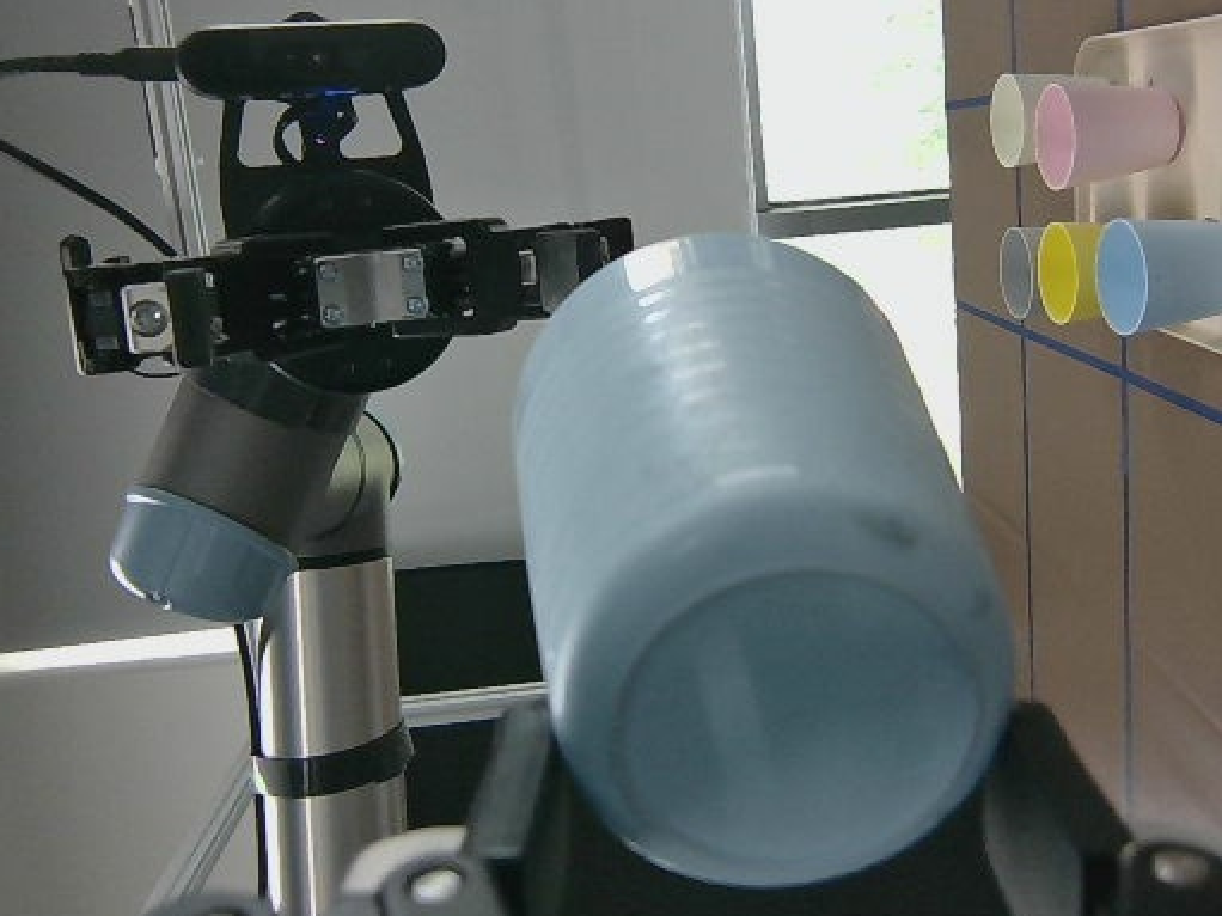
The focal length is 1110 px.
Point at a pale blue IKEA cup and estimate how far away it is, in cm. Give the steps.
Position in the image: (1170, 273)
Edges: (1180, 221), (1180, 324)
Apparent size = 324 - 221 = 103 px
True size ≈ 6.6 cm
Depth = focal length * true size / apparent size = 1110 * 6.6 / 103 = 71.1 cm
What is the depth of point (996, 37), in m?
1.159
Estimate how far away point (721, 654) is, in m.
0.125
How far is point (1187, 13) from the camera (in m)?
0.768
